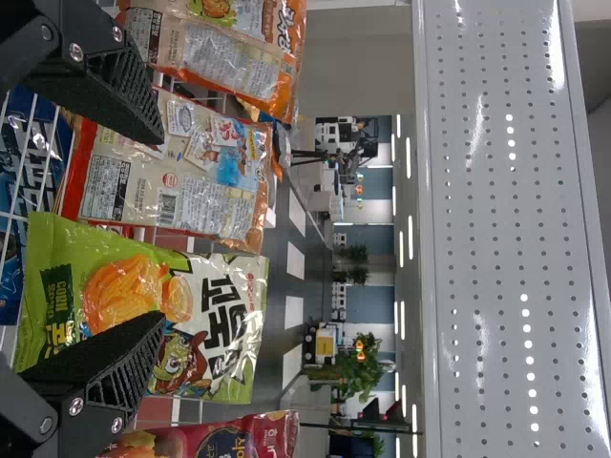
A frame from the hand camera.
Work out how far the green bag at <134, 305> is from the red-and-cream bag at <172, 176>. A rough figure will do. 0.14 m
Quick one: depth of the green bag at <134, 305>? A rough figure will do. 0.33 m
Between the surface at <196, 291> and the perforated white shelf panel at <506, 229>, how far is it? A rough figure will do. 0.33 m
